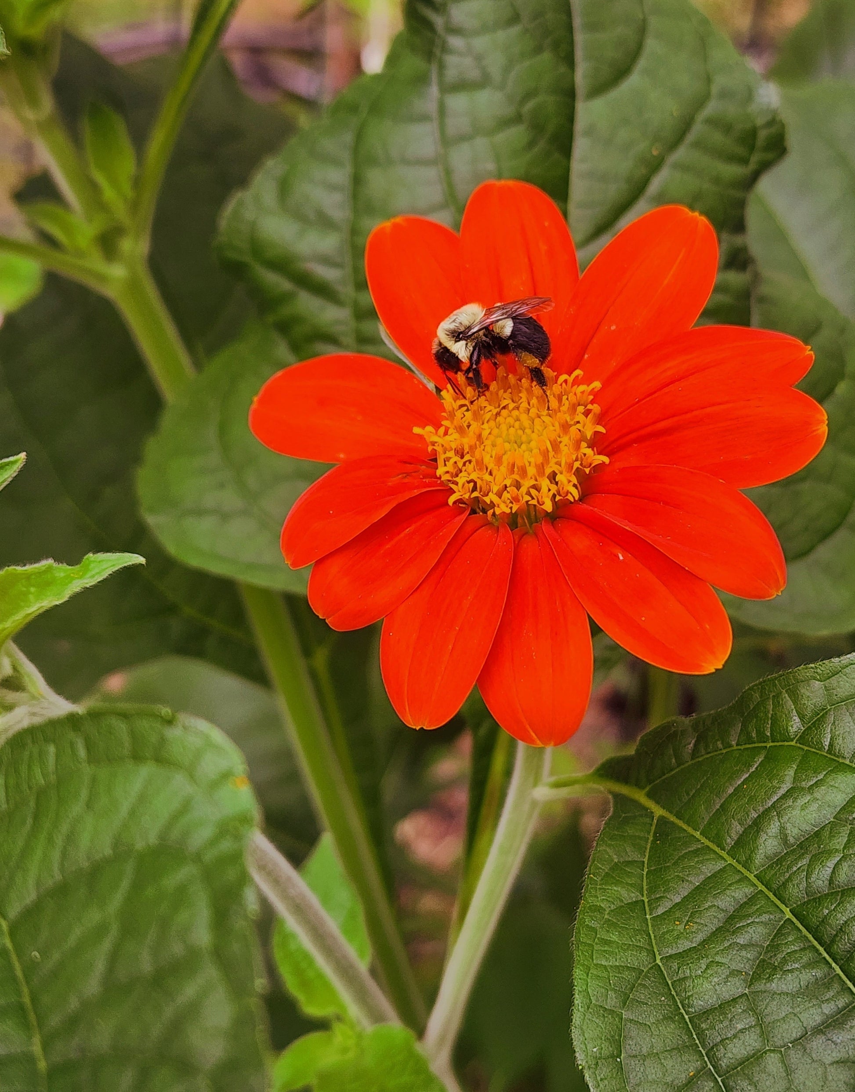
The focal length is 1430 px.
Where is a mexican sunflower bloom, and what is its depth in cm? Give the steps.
Pixel: (543, 465)
Endpoints: (333, 627), (718, 255)
Apparent size = sqrt((718 - 333)^2 + (627 - 255)^2) = 535 px
True size: about 6.3 cm
Distance = focal length * true size / apparent size = 1430 * 6.3 / 535 = 16.8 cm
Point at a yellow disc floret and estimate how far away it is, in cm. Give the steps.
Pixel: (516, 445)
Endpoints: (438, 464), (599, 425)
Apparent size = sqrt((599 - 438)^2 + (464 - 425)^2) = 166 px
True size: about 2.1 cm
Distance = focal length * true size / apparent size = 1430 * 2.1 / 166 = 18.1 cm
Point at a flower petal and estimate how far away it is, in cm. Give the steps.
Pixel: (722, 432)
Endpoints: (602, 437), (827, 430)
Apparent size = sqrt((827 - 602)^2 + (437 - 430)^2) = 225 px
True size: about 2.6 cm
Distance = focal length * true size / apparent size = 1430 * 2.6 / 225 = 16.5 cm
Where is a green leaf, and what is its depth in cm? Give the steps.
Pixel: (225, 472)
Endpoints: (225, 574), (227, 347)
Apparent size = sqrt((227 - 225)^2 + (574 - 347)^2) = 227 px
True size: about 3.6 cm
Distance = focal length * true size / apparent size = 1430 * 3.6 / 227 = 22.7 cm
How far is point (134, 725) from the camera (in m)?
0.153
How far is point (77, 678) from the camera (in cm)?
27.0
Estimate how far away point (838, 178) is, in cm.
27.8
